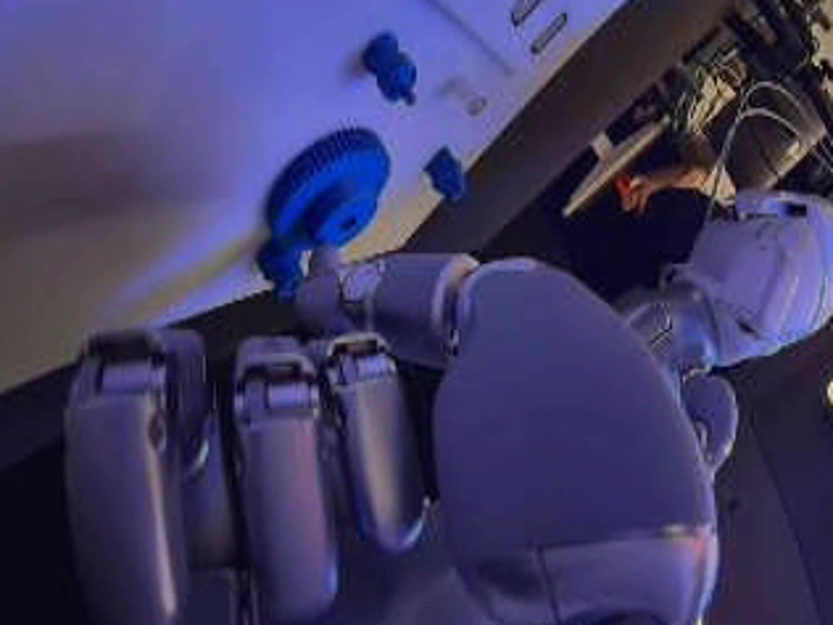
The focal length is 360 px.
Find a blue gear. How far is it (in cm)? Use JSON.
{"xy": [333, 191], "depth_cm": 14.4}
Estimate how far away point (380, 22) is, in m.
0.102
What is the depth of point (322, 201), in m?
0.144
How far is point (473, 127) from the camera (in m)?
0.217
